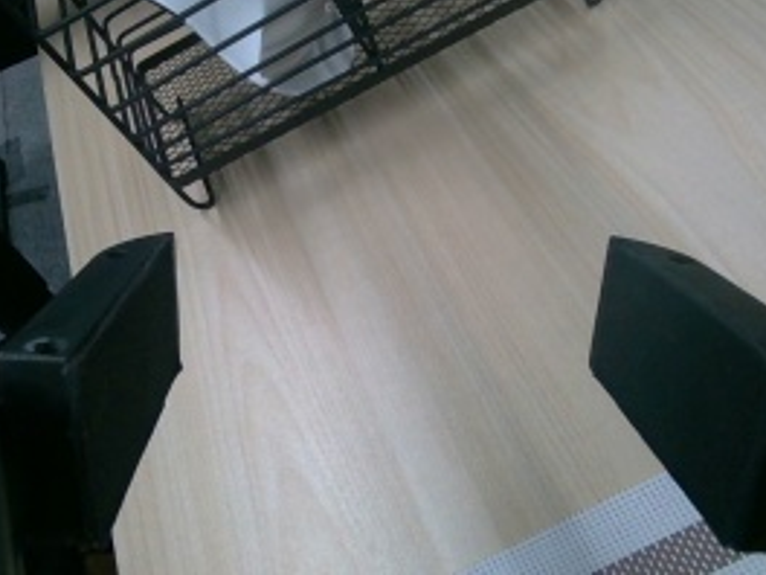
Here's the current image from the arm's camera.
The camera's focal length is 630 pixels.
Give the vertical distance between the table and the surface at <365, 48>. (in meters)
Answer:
~0.041 meters
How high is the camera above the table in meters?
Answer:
~0.212 meters
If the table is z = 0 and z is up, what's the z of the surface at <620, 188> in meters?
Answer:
~0.000 meters
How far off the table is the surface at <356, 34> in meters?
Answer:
~0.049 meters
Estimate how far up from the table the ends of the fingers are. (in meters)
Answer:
~0.114 meters
